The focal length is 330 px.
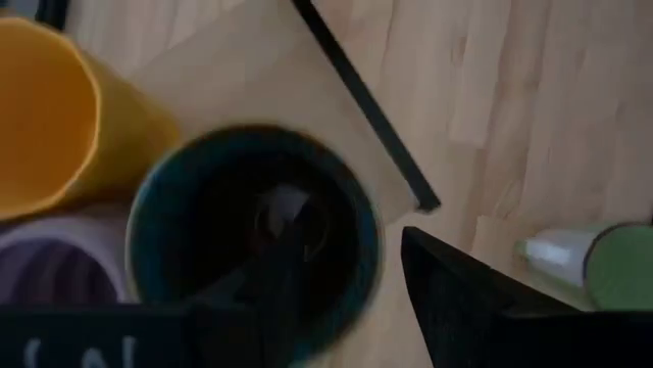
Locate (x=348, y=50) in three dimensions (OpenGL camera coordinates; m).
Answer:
(0.023, 0.160, -0.387)

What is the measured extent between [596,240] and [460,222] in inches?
5.06

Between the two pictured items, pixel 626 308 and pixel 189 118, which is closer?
pixel 189 118

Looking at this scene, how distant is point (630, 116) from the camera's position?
0.385 meters

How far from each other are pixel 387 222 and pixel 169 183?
0.152 metres

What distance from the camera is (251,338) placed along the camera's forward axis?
5.4 centimetres

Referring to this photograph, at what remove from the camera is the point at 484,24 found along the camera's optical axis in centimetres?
39.0

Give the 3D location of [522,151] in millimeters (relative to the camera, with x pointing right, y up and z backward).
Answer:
(227, 41, -383)

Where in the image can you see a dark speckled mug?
(250, 240)

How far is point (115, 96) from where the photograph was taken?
15.6 cm

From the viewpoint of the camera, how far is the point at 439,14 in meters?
0.391

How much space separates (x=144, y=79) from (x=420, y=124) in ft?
0.927

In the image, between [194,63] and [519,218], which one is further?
[519,218]

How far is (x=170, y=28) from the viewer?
38.7 cm

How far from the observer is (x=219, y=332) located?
42 mm

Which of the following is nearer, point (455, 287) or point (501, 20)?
point (455, 287)

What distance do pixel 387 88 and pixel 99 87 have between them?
303 mm

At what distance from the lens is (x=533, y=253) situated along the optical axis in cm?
30.8
